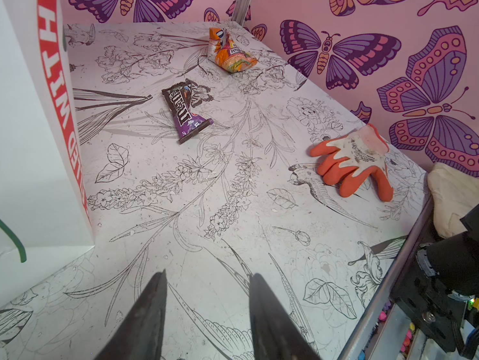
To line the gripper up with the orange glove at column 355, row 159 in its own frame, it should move 27.6 centimetres to the right and 9.2 centimetres down.
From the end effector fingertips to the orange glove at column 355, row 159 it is 41.8 centimetres.
